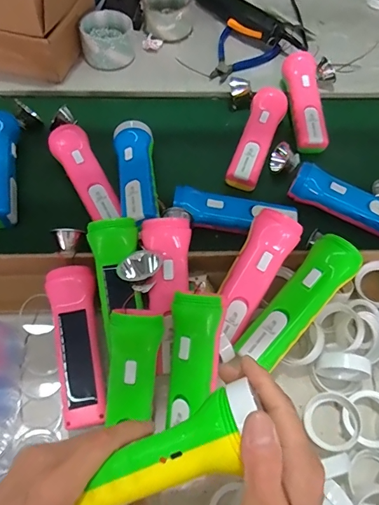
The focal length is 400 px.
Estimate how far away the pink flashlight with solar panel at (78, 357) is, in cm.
41.0
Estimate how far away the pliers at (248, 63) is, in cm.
66.8
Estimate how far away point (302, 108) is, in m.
0.583
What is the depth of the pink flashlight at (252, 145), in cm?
57.3
